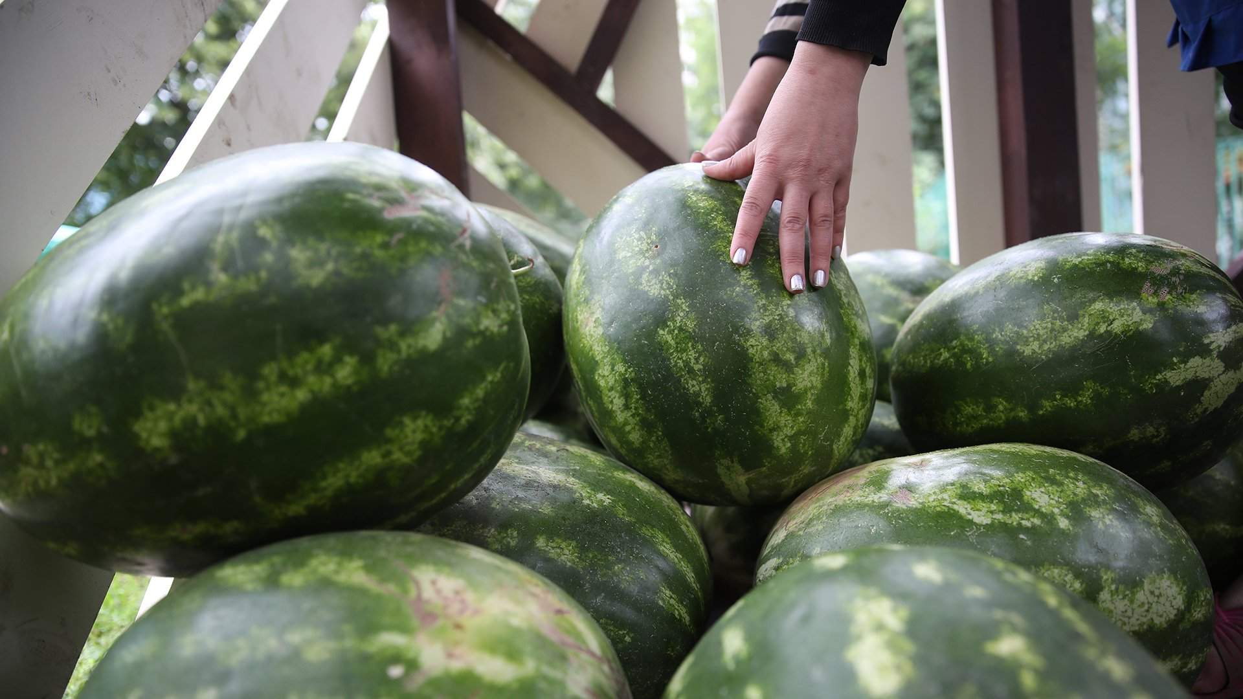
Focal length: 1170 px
<question>Could you estimate how far the large watermelon at pixel (364, 628) is from the camera?</question>
<answer>69.0 centimeters</answer>
<question>Is the surface at (207, 381) in excess of 100 centimeters from the lens?</question>
<answer>no</answer>
<question>At what distance from the camera does the surface at (152, 246) appear?</question>
<answer>75.3 centimeters</answer>
<question>What distance is the surface at (606, 578) from the camera at?</question>
<answer>92.3 centimeters</answer>
<question>At what distance from the camera does the surface at (180, 332) appear?</question>
<answer>73.4 centimeters</answer>
